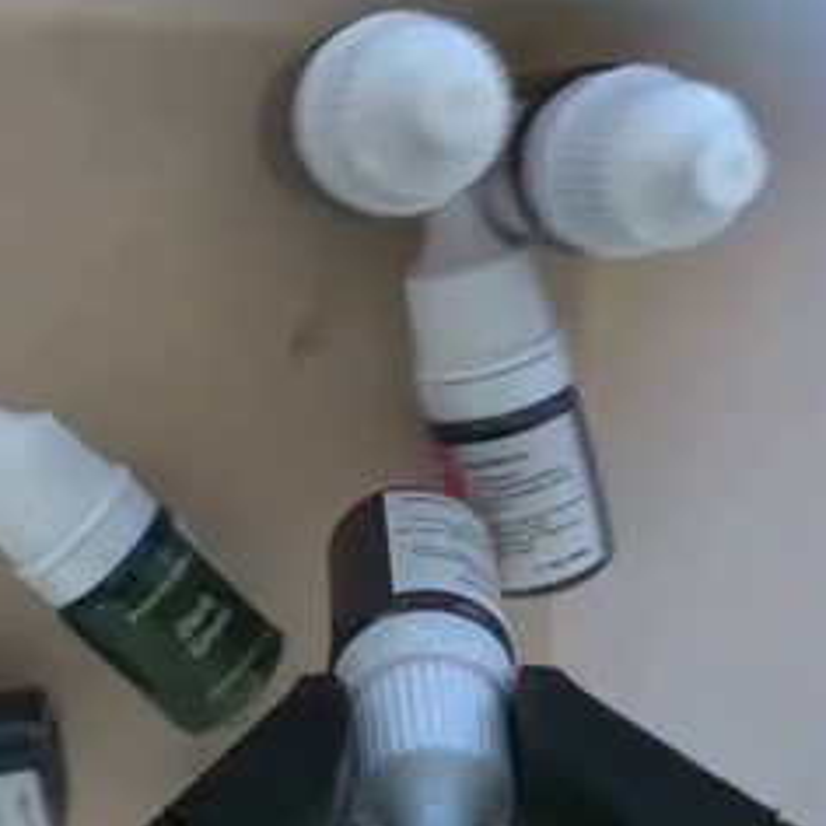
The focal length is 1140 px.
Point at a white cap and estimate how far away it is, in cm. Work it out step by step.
Pixel: (404, 78)
Opposite edges: (292, 113), (509, 113)
Size in pixels = 509 - 292 = 217 px
Physical size ~ 2.0 cm
Depth = focal length * physical size / size in pixels = 1140 * 2.0 / 217 = 10.5 cm
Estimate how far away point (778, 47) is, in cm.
13.9
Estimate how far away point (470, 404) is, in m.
0.127
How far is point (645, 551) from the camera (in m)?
0.160
